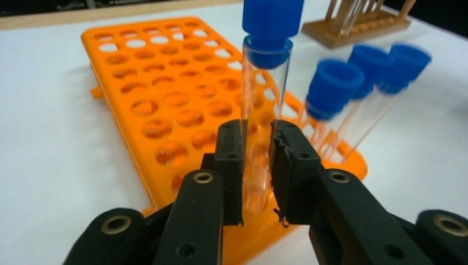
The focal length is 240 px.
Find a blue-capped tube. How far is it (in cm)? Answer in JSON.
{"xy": [410, 57], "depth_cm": 9.8}
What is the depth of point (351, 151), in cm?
14.5
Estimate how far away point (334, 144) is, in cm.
13.2
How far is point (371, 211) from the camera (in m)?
0.058
